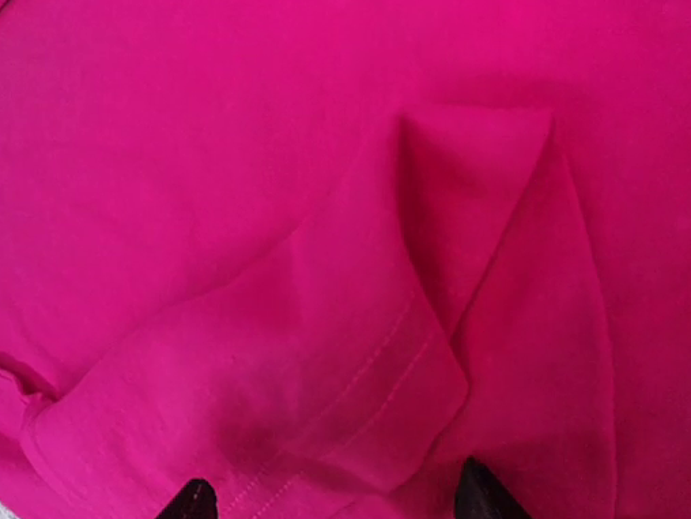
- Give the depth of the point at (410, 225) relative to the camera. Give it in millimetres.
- approximately 89 mm
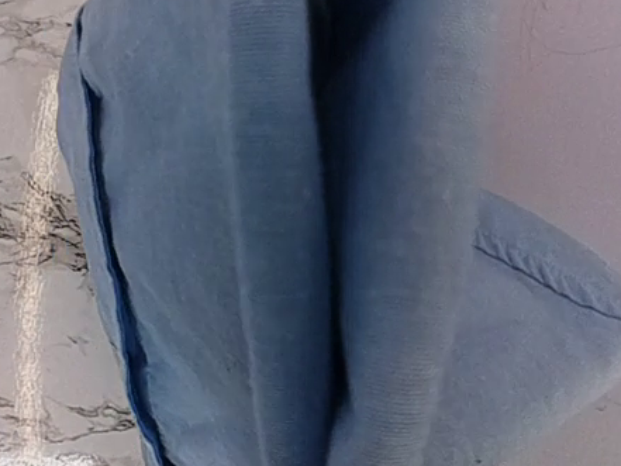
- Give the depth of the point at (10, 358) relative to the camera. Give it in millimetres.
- approximately 275 mm
